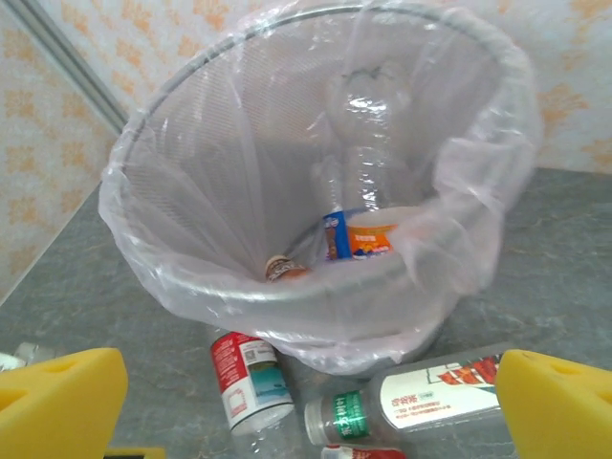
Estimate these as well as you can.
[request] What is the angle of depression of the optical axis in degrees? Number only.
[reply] 53
